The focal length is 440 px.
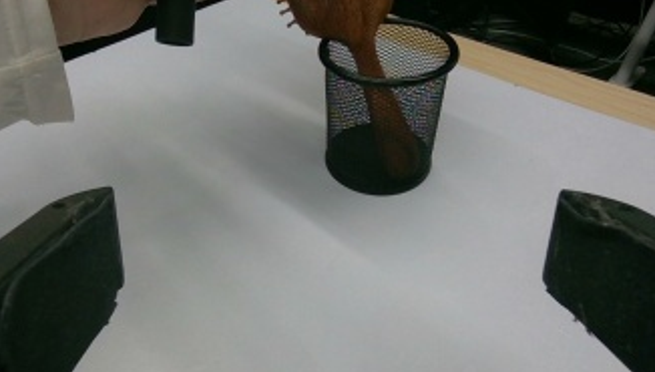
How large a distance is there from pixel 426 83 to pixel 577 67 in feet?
5.63

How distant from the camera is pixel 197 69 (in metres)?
0.46

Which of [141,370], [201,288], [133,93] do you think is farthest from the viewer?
[133,93]

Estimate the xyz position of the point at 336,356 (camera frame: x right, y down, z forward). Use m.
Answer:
(0.004, 0.092, 0.239)

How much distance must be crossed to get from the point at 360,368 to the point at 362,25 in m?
0.21

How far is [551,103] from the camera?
40.6cm

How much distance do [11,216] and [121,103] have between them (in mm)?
153

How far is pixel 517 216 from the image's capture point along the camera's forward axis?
31.0 cm

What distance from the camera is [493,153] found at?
35.8 centimetres

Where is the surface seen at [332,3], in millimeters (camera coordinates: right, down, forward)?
(3, -116, 274)

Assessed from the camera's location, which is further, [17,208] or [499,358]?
[17,208]

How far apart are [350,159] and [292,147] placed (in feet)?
0.24

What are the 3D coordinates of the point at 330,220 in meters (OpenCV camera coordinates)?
(0.001, 0.024, 0.309)

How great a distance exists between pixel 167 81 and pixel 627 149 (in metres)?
0.42

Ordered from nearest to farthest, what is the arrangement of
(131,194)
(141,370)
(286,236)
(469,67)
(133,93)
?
1. (141,370)
2. (286,236)
3. (131,194)
4. (133,93)
5. (469,67)

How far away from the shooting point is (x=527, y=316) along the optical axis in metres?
0.26

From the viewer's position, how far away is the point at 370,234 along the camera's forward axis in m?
0.30

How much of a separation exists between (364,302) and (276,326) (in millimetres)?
54

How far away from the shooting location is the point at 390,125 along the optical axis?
282 mm

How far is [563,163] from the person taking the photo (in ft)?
1.14

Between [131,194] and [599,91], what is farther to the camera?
[599,91]

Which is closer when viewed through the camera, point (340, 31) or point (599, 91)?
point (340, 31)

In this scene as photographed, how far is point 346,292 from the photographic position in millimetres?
267
